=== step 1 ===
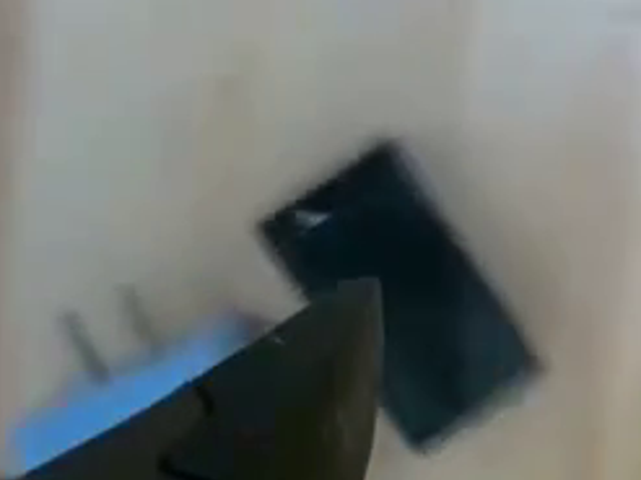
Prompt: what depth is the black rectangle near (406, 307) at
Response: The distance from the camera to the black rectangle near (406, 307) is 17.8 cm.

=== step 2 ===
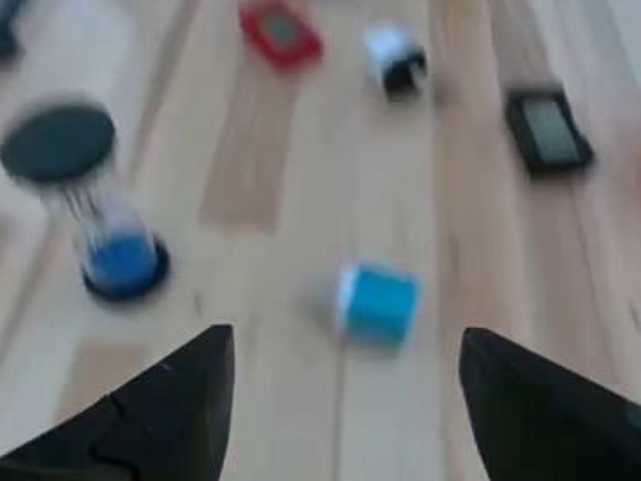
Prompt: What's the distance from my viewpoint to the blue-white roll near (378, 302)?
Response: The blue-white roll near (378, 302) has a depth from the camera of 25.8 cm.

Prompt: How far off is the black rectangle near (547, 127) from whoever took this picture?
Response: Along the camera's viewing axis, the black rectangle near (547, 127) is 34.2 cm out.

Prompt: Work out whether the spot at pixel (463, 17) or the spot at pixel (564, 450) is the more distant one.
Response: Between the spot at pixel (463, 17) and the spot at pixel (564, 450), the one lying at greater depth is the spot at pixel (463, 17).

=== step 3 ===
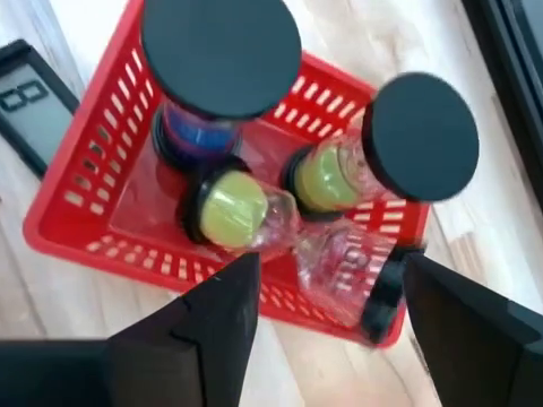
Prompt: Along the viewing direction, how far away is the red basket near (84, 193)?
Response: The red basket near (84, 193) has a depth from the camera of 15.1 cm.

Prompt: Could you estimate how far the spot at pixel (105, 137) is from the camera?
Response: Judging by eye, the spot at pixel (105, 137) is 15.5 cm from the camera.

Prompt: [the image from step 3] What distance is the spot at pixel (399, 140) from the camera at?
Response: The distance from the camera to the spot at pixel (399, 140) is 11.9 cm.

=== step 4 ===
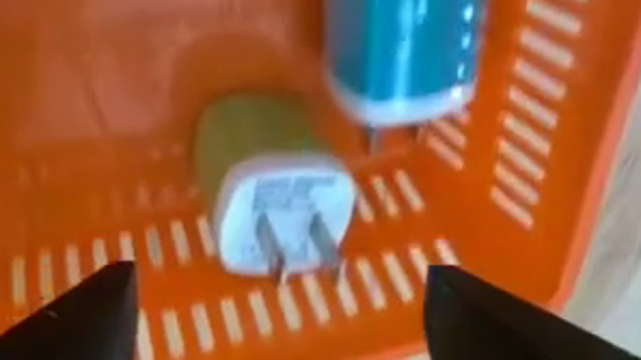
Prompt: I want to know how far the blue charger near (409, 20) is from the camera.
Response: The estimated depth of the blue charger near (409, 20) from the camera is 14.0 cm.

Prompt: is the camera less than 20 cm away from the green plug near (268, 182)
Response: Yes.

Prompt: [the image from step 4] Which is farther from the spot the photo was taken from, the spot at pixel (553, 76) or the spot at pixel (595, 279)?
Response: Checking the spot at pixel (553, 76) against the spot at pixel (595, 279), the farther from the camera turns out to be the spot at pixel (595, 279).

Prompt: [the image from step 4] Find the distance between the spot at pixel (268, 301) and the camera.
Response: Relative to the camera, the spot at pixel (268, 301) sits at a depth of 16.9 cm.

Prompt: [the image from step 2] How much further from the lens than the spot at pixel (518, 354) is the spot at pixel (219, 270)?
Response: Depth-wise, the spot at pixel (219, 270) exceeds the spot at pixel (518, 354) by 21.1 cm.

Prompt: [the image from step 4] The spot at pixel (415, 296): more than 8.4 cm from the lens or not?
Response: Yes.

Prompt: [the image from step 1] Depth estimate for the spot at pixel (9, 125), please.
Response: From the lens, the spot at pixel (9, 125) is about 19.6 cm away.

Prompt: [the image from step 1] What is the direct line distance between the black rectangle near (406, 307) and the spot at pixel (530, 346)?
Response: Measured point to point, the black rectangle near (406, 307) and the spot at pixel (530, 346) are 2.8 cm apart.

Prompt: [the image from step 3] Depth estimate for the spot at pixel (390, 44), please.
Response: Seen from the camera, the spot at pixel (390, 44) lies at a depth of 24.9 cm.

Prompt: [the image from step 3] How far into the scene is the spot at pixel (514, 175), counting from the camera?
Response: The image puts the spot at pixel (514, 175) at a depth of 26.7 cm.

